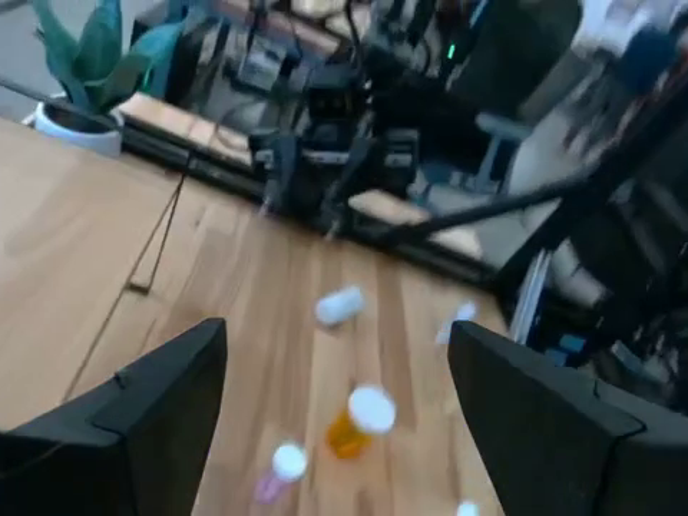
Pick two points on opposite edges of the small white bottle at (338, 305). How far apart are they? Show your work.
True size ≈ 6.6 cm
Opposite edges: (316, 317), (361, 295)
Size in the image = √((361 − 316)² + (317 − 295)²) = 50 px
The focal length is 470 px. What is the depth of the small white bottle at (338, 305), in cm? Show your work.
Distance = focal length × true size ÷ size in the image = 470 × 6.6 ÷ 50 = 62.0 cm
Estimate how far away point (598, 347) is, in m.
0.83
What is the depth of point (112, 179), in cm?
39.0
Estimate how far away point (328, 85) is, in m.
0.50
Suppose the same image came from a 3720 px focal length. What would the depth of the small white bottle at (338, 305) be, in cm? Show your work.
Distance = focal length × true size ÷ size in the image = 3720 × 6.6 ÷ 50 = 491.0 cm
